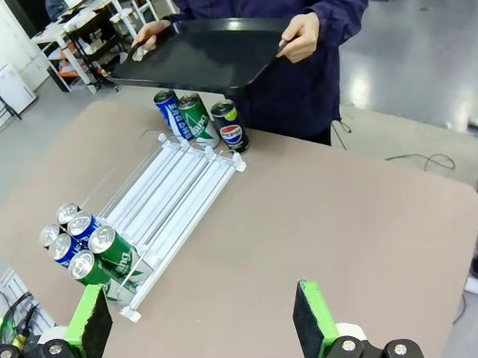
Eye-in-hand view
### With y pointing up, when moving the mouse from the green can @ 120,257 to the Pepsi can @ 229,122, is the vertical offset positive or negative?
positive

### Suppose a pointer is wrongly resting on the green can @ 120,257 instead of the Pepsi can @ 229,122. To fix it, should it slide left or right in the picture?
right

### Turn the image a quarter turn anticlockwise: which of the Pepsi can @ 229,122 or the green can @ 120,257 is then nearer the right-hand edge?
the green can

### Asked to hand over the left-hand one of the two as seen in the picture, which would you give, the green can @ 120,257 or the Pepsi can @ 229,122?
the green can

